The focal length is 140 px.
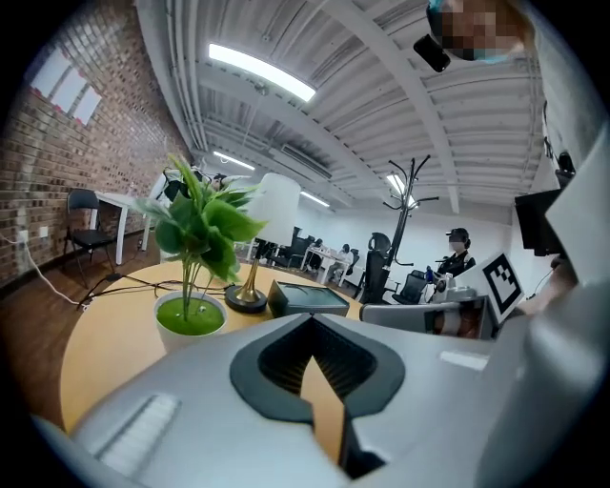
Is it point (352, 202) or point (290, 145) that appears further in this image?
point (352, 202)

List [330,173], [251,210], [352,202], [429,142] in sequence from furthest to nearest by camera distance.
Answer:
[352,202], [330,173], [429,142], [251,210]

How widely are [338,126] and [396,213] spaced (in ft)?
9.535

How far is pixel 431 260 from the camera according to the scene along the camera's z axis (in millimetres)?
2891

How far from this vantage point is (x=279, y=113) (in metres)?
1.825

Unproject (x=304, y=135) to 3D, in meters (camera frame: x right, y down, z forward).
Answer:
(-0.109, -1.917, 2.239)

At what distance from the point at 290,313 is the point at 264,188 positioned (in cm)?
32.7

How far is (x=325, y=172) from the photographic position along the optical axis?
347.3cm

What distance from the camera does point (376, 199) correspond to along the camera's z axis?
14.546ft

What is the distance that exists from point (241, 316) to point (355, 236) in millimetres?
4762

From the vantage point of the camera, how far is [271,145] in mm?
3011

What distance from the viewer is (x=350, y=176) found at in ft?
12.279

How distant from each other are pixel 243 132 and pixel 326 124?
1.898 metres

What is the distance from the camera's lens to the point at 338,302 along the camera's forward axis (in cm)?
47.9

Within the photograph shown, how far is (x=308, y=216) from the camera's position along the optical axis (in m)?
5.476

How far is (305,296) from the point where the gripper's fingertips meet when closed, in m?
0.365

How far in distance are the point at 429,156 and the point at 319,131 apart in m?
2.225

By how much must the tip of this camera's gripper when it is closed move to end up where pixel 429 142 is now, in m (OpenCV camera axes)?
(1.870, -1.648, 1.512)

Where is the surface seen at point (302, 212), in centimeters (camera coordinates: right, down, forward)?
(-30.0, -116.8, 537.2)

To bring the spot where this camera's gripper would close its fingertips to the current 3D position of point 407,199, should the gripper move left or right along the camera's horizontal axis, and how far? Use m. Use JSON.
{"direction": "right", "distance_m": 0.605}

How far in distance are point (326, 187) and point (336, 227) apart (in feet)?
5.329

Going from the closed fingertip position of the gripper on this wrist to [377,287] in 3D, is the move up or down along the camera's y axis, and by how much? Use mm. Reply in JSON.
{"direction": "down", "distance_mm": 221}

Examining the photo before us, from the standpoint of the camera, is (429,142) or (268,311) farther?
(429,142)

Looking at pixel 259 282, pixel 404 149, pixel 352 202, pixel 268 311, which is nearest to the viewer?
pixel 268 311

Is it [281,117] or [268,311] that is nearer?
[268,311]

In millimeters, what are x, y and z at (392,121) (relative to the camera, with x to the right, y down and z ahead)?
(1210, -1808, 1601)

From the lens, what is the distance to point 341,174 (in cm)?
379.9
